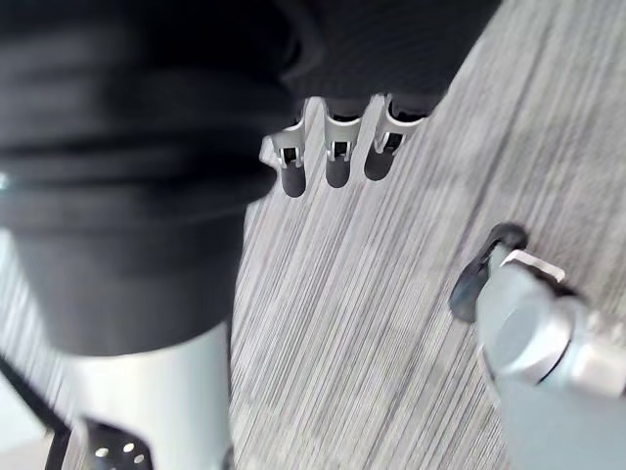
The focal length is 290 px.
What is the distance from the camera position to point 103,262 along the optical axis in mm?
59

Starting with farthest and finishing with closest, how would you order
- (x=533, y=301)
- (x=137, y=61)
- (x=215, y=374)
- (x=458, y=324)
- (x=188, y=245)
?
1. (x=458, y=324)
2. (x=533, y=301)
3. (x=215, y=374)
4. (x=188, y=245)
5. (x=137, y=61)

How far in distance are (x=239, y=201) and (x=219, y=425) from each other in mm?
78

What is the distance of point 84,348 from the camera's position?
0.227 feet

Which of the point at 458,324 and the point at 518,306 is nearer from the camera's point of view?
the point at 518,306

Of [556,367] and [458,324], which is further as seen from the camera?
[458,324]

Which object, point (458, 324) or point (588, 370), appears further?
point (458, 324)

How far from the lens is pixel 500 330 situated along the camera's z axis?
249 mm

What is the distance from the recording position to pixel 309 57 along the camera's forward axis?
6.0 cm

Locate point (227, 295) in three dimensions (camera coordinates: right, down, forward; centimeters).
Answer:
(-2.4, 1.5, 9.2)

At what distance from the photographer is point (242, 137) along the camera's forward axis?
0.060 meters

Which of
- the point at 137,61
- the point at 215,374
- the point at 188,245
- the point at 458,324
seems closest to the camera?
the point at 137,61

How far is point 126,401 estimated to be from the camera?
0.072 m

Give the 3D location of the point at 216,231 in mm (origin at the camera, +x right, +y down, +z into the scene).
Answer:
(-21, -4, 70)

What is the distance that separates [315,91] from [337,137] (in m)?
0.078

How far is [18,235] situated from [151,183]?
0.097 ft

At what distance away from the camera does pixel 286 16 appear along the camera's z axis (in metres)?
0.051

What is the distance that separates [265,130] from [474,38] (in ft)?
0.169

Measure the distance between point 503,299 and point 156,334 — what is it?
0.295 meters

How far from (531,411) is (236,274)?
0.763ft

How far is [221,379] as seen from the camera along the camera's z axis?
0.323 ft

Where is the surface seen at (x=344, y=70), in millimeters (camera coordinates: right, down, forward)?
(9, -40, 67)

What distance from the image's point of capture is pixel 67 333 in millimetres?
70
